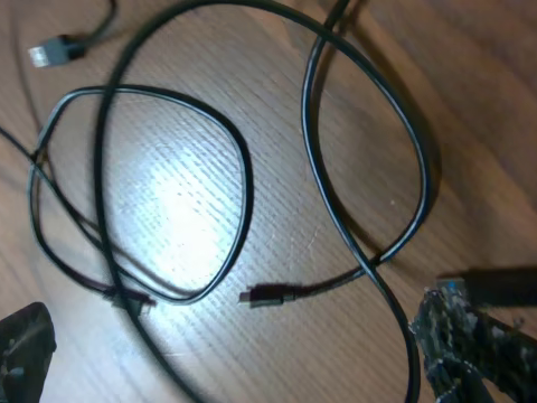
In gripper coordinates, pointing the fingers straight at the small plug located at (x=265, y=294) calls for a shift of 24 millimeters right and 66 millimeters down.
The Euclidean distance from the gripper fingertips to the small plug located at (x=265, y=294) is 119 millimeters.
